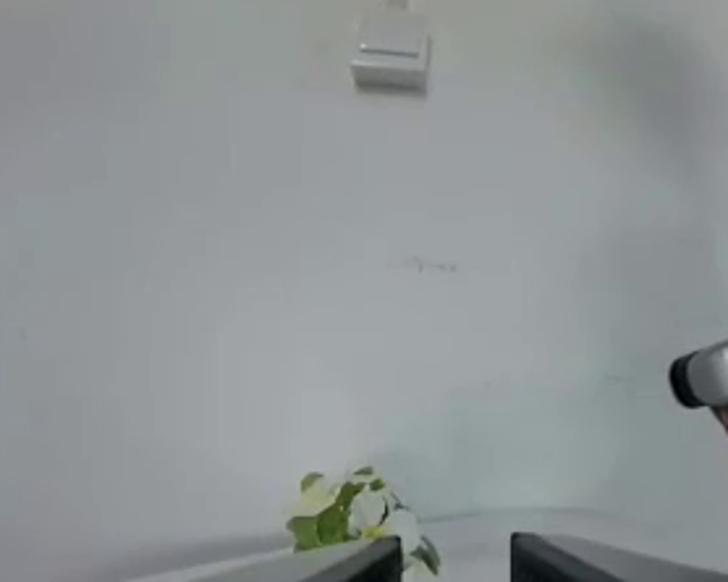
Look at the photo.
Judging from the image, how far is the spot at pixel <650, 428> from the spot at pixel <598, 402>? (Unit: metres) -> ~0.107 metres
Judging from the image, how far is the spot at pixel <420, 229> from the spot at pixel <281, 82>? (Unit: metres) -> ~0.258 metres
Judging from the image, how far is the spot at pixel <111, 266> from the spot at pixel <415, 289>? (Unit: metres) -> ~0.393 metres
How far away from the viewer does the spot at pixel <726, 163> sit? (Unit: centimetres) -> ~45.2 centimetres
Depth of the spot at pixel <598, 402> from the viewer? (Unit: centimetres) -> ~45.8 centimetres
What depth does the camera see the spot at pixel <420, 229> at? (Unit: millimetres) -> ~479 millimetres
